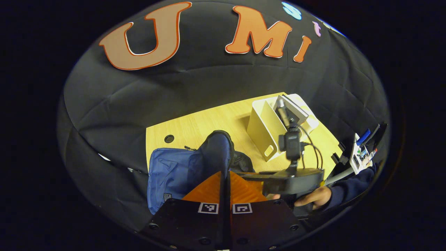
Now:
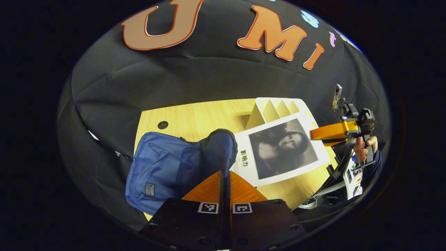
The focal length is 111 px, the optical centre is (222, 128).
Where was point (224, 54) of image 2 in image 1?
[214, 63]
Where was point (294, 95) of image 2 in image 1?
[290, 89]
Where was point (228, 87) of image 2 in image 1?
[224, 93]
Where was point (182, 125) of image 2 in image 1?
[187, 136]
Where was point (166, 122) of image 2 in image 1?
[171, 136]
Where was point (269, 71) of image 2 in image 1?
[261, 71]
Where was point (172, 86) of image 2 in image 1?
[170, 101]
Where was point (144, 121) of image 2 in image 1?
[151, 138]
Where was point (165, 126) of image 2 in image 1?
[171, 139]
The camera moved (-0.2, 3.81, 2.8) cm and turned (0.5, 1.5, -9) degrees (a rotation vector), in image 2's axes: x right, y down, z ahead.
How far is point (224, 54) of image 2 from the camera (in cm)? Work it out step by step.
In image 1: (214, 63)
Lens distortion: too large to triangulate
Depth ≈ 36.5 cm
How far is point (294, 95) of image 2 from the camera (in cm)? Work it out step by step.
In image 1: (290, 89)
Lens distortion: too large to triangulate
Depth ≈ 79.7 cm
